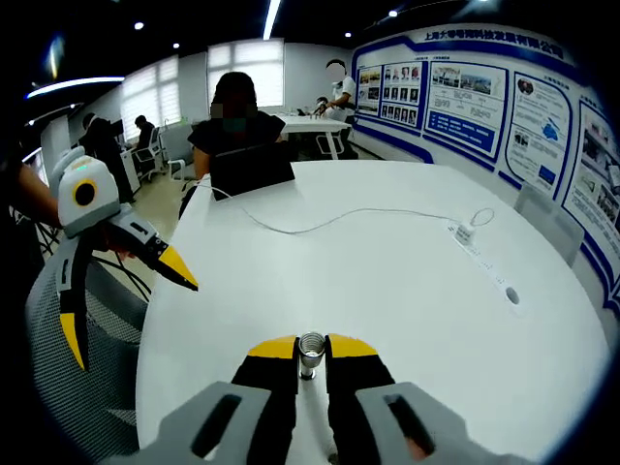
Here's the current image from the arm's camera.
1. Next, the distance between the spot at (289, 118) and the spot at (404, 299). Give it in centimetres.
260.6 centimeters.
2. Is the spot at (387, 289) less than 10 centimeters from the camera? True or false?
False.
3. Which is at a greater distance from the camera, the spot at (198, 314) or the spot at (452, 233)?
The spot at (452, 233).
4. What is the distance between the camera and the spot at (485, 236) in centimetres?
37.4 centimeters.
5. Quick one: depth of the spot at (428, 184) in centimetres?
59.7 centimeters.
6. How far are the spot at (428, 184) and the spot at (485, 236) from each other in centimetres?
29.0 centimeters.
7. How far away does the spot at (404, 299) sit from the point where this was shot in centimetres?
24.9 centimeters.
